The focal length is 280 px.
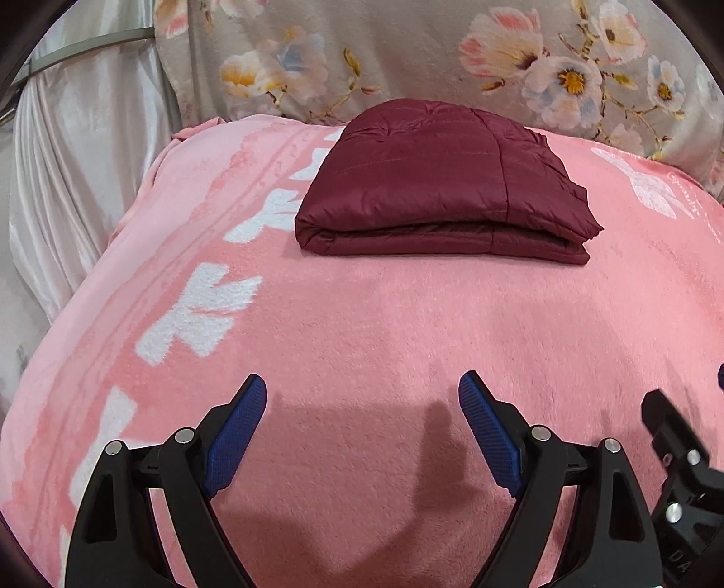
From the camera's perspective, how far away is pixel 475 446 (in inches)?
4.13

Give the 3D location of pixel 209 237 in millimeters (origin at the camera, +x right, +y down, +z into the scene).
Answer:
(-169, -72, 270)

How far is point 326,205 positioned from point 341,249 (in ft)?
0.11

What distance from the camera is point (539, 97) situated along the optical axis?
0.37 metres

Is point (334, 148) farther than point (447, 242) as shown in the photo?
Yes

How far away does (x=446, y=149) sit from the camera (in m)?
0.20

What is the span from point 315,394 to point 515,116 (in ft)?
2.07

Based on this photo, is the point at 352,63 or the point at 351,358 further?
the point at 352,63

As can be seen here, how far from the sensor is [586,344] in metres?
0.13

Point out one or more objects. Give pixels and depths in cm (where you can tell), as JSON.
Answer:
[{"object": "maroon quilted jacket", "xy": [444, 190], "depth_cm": 17.0}, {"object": "pink blanket", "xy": [362, 326], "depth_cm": 16.1}, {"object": "pale satin curtain", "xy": [82, 181]}]

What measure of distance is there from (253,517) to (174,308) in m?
0.17

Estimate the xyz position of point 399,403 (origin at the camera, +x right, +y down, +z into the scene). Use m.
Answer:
(0.017, 0.047, 0.125)

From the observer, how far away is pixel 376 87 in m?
0.45

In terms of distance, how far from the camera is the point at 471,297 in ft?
0.54

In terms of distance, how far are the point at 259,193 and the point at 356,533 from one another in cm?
36.6

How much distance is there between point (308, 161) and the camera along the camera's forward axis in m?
0.39

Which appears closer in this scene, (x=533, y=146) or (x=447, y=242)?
(x=447, y=242)

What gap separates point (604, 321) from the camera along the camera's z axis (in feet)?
0.45
